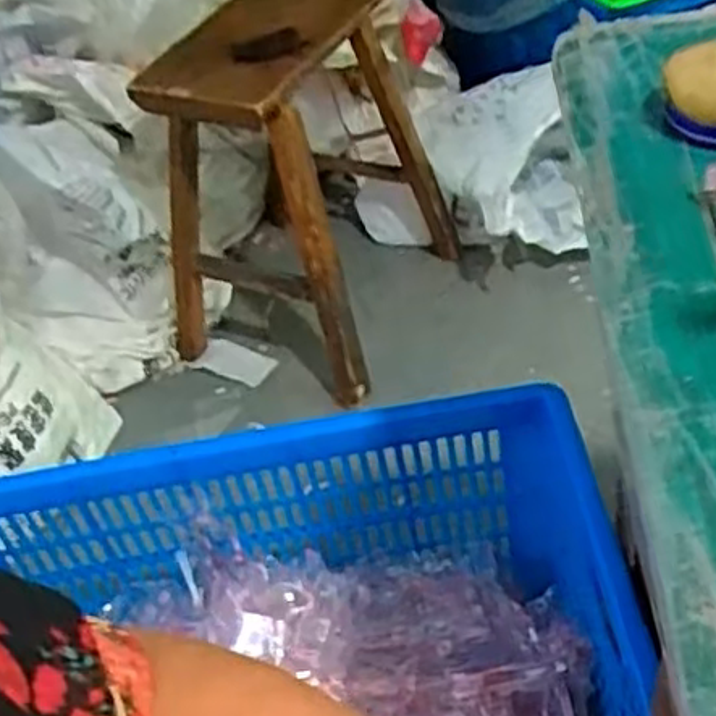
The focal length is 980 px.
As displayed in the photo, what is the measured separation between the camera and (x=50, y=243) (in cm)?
143.0

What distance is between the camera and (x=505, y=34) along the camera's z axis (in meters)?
1.75

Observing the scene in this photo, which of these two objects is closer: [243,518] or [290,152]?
[243,518]

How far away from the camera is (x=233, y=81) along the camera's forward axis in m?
1.28

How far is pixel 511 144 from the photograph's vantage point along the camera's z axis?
57.43 inches

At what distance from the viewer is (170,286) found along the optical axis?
1.53 m

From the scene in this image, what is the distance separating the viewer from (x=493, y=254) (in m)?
1.60

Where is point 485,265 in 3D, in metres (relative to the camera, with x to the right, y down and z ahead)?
(0.214, -0.151, 1.639)

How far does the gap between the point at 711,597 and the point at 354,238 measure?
1.51 metres

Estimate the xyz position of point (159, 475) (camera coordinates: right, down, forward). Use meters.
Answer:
(-0.191, 0.115, 0.954)

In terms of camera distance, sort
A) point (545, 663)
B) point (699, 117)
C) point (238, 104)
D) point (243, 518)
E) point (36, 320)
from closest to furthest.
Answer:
point (699, 117) < point (545, 663) < point (243, 518) < point (238, 104) < point (36, 320)

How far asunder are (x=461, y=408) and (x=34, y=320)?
794 millimetres

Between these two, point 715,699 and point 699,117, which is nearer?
point 715,699

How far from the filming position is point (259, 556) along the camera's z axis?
1.05 metres

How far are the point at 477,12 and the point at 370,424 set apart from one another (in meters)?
1.06

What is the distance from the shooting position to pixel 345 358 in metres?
1.49

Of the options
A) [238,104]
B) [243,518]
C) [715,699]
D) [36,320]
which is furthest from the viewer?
[36,320]

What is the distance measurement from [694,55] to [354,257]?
1317 mm

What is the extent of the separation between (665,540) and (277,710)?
14.7 centimetres

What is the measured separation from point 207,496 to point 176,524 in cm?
4.5

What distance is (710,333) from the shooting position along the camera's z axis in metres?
0.40

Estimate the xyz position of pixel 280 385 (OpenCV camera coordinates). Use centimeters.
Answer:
(-11.9, 4.5, 154.2)

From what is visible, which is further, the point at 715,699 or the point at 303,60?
the point at 303,60
